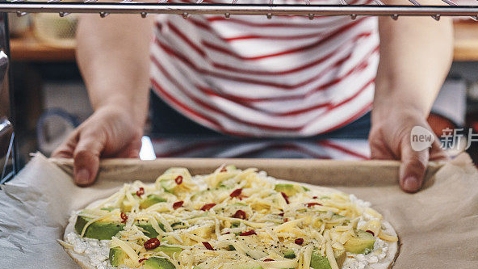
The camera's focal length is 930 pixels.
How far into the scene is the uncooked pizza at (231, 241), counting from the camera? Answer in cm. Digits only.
73.3

